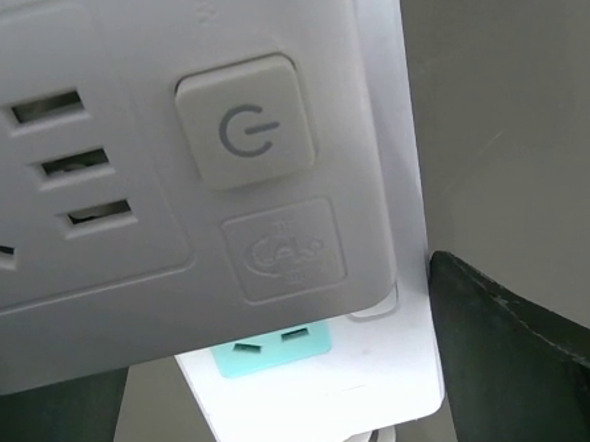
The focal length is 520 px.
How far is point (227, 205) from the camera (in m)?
0.074
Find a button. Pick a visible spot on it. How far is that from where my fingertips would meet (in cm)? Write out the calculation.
Where the fingertips would meet: at (286, 260), depth ~ 14.9 cm
Button: at (242, 116), depth ~ 6.7 cm
Ahead = object depth - fingertip depth = 6.7 - 14.9 = -8.2 cm
Right of the fingertips ~ -0.4 cm
Down from the fingertips ~ -3.0 cm
Straight-line distance = sqrt(ahead**2 + right**2 + down**2) = sqrt((-8.2)**2 + (-0.4)**2 + (-3.0)**2) = 8.7 cm
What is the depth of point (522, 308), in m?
0.100
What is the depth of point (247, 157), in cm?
7.0
